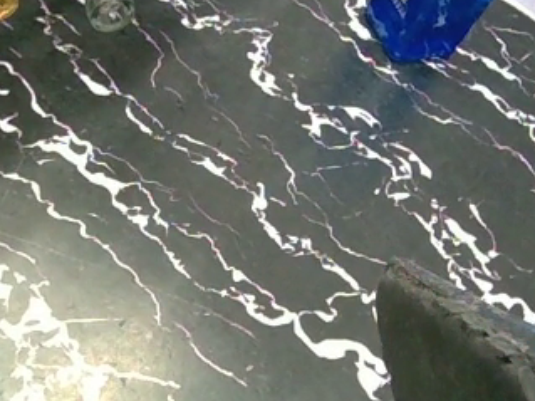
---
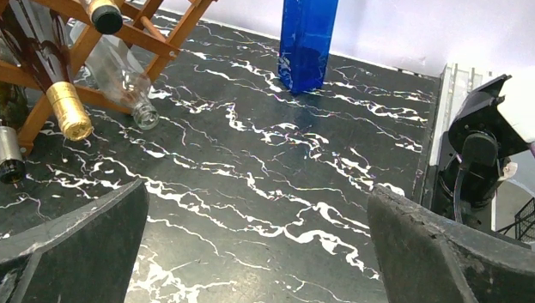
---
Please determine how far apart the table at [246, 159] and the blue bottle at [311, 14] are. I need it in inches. 8.8 inches
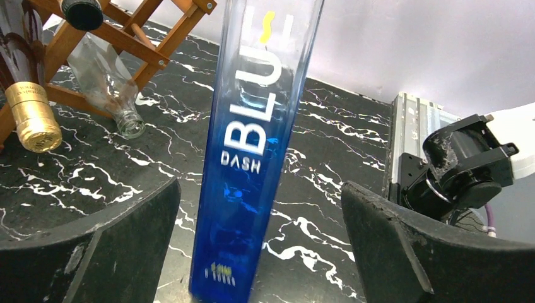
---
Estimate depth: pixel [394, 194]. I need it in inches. 16.4 inches
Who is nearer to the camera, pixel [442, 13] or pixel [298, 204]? pixel [298, 204]
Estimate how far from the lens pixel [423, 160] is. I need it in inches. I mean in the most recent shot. 18.1 inches
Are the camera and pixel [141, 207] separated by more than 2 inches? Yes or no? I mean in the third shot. yes
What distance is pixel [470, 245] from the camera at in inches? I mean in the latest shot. 2.5 inches
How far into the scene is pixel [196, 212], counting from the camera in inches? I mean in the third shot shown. 13.6 inches
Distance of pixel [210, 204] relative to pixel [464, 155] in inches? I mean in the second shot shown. 11.8 inches
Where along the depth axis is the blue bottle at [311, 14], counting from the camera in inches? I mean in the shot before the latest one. 20.5 inches
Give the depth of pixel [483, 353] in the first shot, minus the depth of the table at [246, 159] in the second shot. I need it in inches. -16.1 inches
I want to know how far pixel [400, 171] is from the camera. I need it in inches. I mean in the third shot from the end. 20.8 inches
